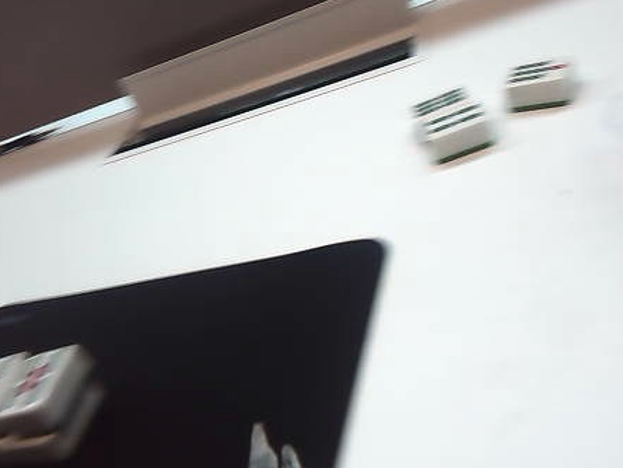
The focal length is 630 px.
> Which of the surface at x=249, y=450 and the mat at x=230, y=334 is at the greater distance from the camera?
mat at x=230, y=334
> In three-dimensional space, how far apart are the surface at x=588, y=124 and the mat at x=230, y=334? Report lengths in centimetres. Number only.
27.1
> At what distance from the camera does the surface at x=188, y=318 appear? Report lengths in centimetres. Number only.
43.0
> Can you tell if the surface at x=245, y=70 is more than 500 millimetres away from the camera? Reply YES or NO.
YES.
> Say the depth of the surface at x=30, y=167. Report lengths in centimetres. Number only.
85.7
